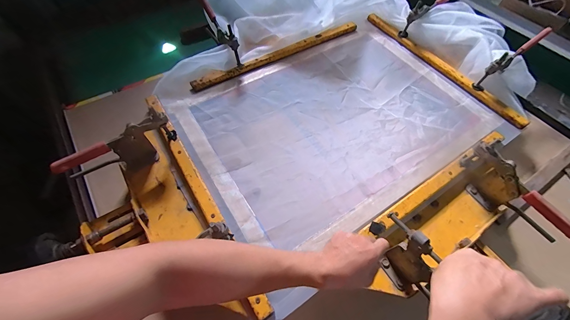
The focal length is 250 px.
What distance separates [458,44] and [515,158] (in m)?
0.38

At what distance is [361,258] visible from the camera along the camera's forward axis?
0.39m

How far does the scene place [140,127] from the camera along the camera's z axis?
21.47 inches

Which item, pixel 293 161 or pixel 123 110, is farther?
pixel 123 110

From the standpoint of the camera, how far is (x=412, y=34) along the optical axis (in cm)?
83.7

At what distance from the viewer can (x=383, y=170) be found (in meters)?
0.60

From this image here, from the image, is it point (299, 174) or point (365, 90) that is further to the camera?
point (365, 90)

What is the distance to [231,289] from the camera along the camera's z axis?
0.34 m

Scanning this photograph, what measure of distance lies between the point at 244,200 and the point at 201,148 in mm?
177

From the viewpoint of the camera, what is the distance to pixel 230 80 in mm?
750

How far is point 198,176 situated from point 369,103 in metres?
0.50

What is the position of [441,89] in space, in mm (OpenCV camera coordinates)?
(466, -211, 754)

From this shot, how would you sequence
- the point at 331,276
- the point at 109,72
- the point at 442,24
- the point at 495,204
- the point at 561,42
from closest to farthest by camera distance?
the point at 331,276 < the point at 495,204 < the point at 442,24 < the point at 561,42 < the point at 109,72

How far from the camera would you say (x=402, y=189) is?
1.868 feet

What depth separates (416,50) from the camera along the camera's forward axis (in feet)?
2.71

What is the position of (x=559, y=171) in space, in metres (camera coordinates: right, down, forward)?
(0.746, 0.030, 0.686)

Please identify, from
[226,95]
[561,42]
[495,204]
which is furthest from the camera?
[561,42]

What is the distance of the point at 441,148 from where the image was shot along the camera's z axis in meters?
0.64

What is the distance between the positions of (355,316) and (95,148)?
24.84 inches

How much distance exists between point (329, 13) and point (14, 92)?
1.69 m

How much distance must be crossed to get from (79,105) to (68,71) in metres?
0.86

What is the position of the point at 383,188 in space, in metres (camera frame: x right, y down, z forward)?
(0.225, 0.065, 0.573)

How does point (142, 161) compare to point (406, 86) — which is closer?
point (142, 161)
